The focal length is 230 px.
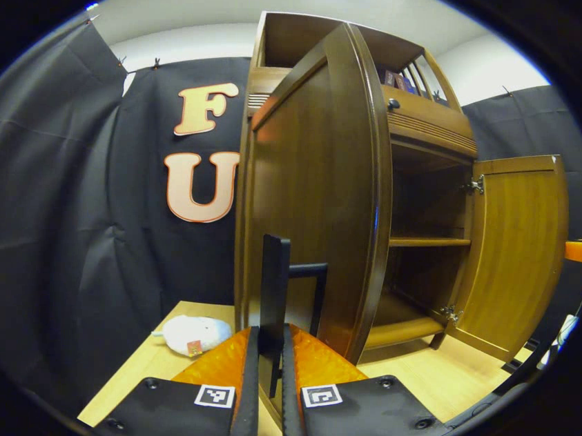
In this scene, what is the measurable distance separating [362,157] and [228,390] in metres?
0.14

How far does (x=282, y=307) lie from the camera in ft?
0.36

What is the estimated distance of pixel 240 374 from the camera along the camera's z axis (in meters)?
0.07

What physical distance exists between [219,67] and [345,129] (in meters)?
1.19

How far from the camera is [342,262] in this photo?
0.14 m

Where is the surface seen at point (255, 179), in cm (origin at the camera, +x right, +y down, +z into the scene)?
(-5.7, -7.0, 34.7)

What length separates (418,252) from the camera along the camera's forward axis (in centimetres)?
67.6

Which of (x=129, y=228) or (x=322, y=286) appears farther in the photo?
(x=129, y=228)

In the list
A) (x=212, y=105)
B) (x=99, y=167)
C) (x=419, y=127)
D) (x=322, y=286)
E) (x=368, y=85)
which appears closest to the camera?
(x=368, y=85)

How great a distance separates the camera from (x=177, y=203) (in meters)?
0.82

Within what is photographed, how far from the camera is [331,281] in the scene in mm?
142

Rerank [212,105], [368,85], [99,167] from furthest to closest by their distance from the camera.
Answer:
[212,105] > [99,167] > [368,85]

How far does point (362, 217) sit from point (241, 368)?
0.352 feet

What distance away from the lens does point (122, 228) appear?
2.496 ft

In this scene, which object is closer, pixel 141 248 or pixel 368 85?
pixel 368 85

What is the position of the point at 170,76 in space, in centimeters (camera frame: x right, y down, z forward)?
(-61.0, -87.7, 81.3)

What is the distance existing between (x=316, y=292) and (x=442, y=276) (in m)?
0.59

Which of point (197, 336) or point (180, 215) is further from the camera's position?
point (180, 215)

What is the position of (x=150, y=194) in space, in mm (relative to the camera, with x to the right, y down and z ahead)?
(-618, -124, 830)

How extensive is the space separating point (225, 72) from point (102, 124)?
2.211 feet

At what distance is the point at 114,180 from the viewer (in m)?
0.73

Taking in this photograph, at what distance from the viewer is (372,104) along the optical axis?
107 millimetres

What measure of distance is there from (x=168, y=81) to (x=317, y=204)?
3.981 feet
